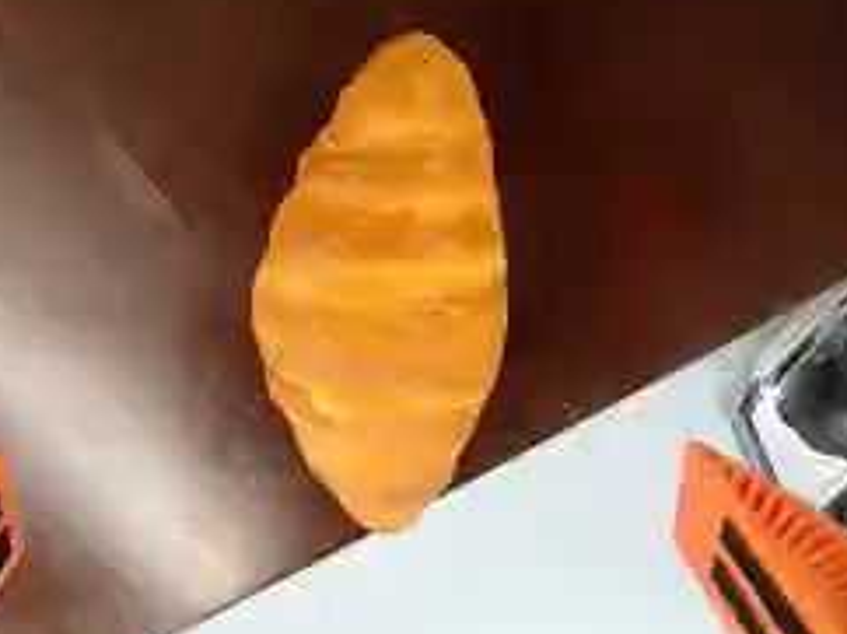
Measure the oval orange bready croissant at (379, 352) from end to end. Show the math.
Physical span ≈ 13.4 cm
Endpoints: (379, 50), (379, 527)
Span in pixels = 527 − 50 = 477 px
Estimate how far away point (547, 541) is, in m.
1.144
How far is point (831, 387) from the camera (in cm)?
89.9
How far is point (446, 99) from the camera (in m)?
0.200
